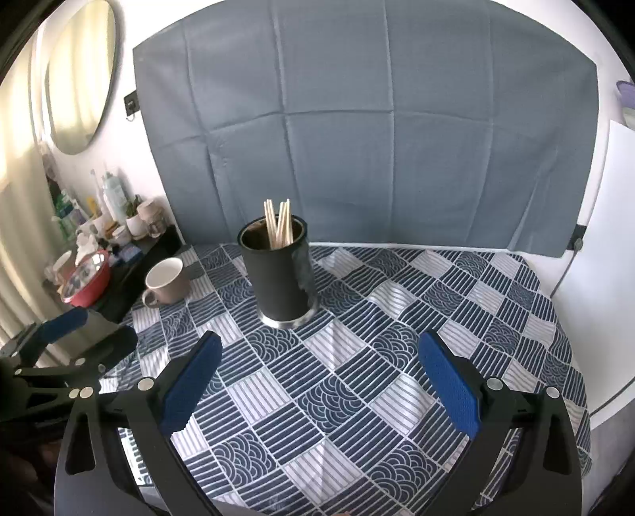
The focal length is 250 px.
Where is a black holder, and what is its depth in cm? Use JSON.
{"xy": [281, 274], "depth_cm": 35.3}
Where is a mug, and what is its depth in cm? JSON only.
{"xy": [170, 271], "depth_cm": 49.2}
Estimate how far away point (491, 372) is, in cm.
29.7
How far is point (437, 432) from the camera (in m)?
0.248
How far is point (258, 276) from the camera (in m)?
0.364
